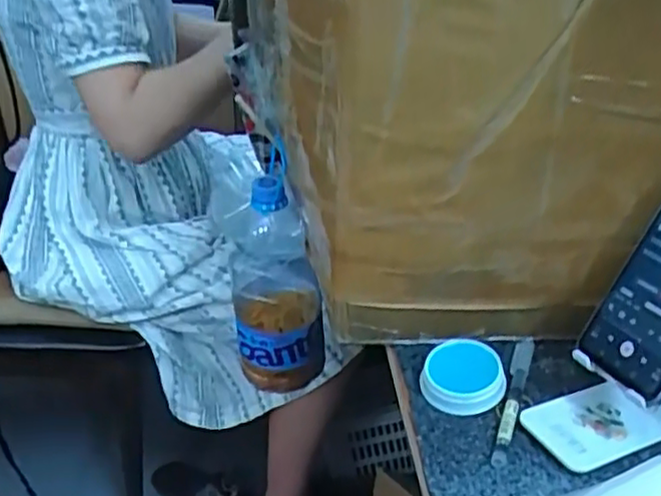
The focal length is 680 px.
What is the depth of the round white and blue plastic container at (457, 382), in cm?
51.0
